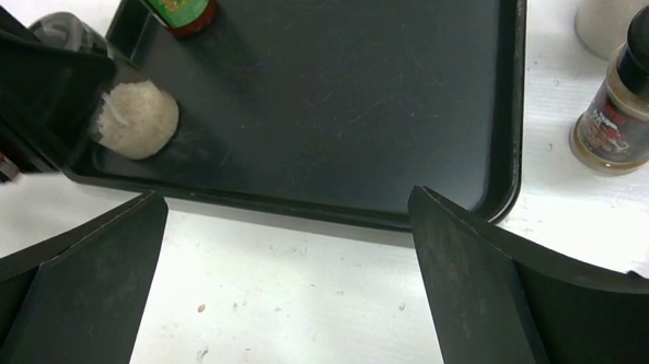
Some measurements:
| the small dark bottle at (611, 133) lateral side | right |
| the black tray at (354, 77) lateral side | right |
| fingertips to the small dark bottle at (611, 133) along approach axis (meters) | 0.056 |
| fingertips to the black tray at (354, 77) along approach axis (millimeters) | 160 |
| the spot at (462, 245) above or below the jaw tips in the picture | below |
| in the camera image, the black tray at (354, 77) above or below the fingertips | above |
